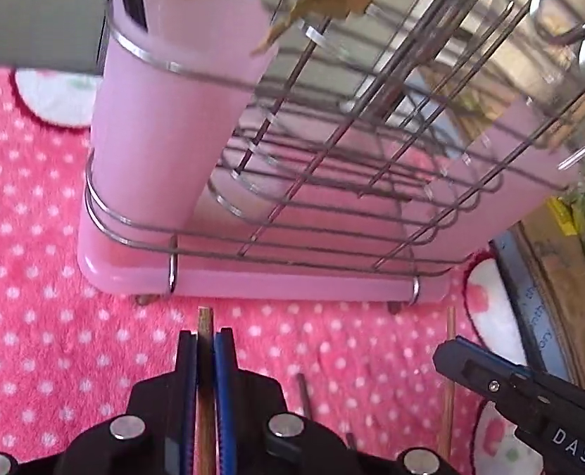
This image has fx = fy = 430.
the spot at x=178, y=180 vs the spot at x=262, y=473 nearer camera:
the spot at x=262, y=473
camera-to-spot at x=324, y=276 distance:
271 mm
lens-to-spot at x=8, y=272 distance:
208 mm
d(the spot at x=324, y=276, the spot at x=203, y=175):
116 mm
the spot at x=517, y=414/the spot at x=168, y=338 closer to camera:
the spot at x=517, y=414
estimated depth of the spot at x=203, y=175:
186 mm
